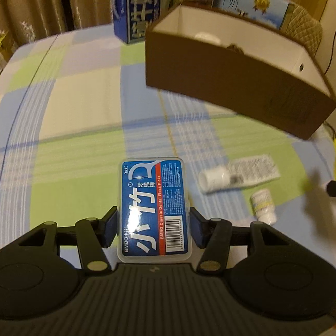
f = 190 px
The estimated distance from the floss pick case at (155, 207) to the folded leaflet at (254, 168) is nineteen centimetres.
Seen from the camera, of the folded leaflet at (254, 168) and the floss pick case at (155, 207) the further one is the folded leaflet.
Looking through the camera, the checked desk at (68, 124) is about twenty-eight centimetres away.
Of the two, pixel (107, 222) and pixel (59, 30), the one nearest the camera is pixel (107, 222).
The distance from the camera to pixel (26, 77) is thirty-four centimetres.
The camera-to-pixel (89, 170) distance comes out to twenty-five centimetres.
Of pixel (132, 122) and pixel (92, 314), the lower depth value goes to pixel (92, 314).
